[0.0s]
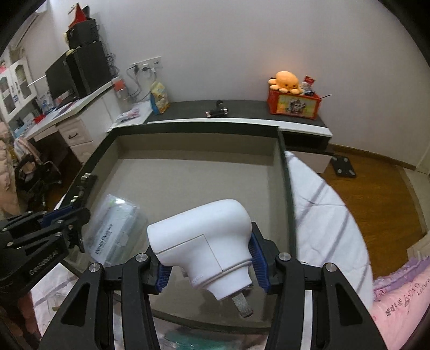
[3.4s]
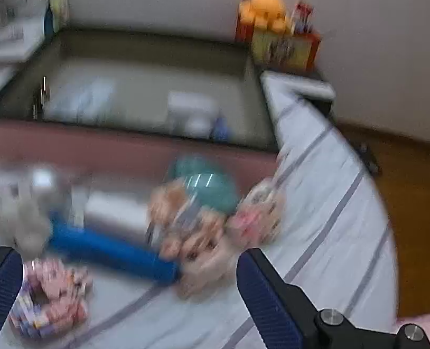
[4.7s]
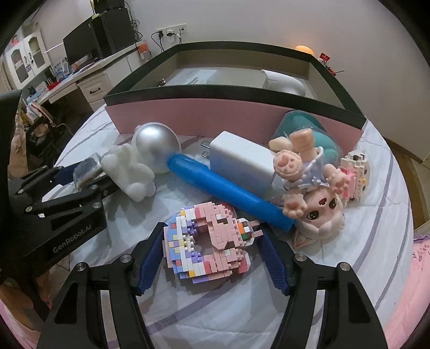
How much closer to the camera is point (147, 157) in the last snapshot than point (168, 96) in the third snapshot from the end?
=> 0.994 m
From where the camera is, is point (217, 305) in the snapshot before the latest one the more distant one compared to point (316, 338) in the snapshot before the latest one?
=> yes
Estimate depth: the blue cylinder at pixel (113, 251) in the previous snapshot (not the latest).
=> 0.214 m
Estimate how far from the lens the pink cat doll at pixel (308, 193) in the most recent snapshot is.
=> 0.083 m
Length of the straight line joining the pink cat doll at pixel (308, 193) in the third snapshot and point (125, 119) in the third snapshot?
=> 0.195 m
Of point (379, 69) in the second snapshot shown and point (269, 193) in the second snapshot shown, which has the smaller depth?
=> point (269, 193) in the second snapshot shown
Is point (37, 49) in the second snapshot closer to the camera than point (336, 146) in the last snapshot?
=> no
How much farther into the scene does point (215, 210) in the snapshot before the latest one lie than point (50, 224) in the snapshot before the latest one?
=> 0.043 m
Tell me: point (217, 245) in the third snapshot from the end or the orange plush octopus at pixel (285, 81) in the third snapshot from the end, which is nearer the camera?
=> point (217, 245) in the third snapshot from the end
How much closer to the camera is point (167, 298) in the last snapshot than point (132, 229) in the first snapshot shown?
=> 0.077 m
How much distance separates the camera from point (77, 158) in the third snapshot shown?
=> 0.167 m
